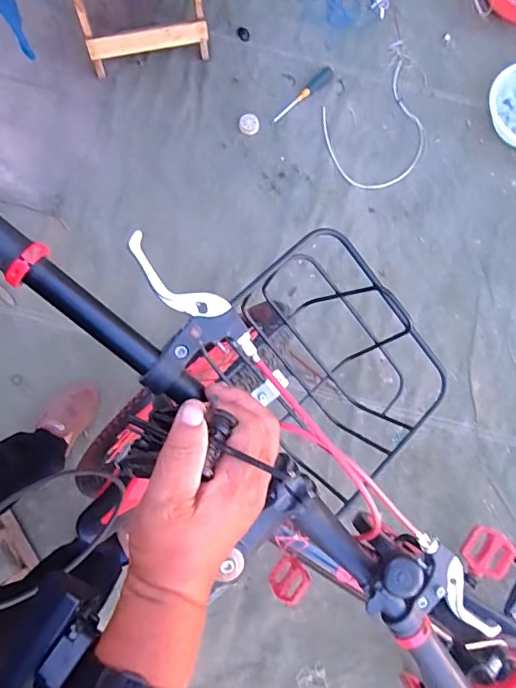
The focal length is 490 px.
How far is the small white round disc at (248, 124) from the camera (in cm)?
126.2
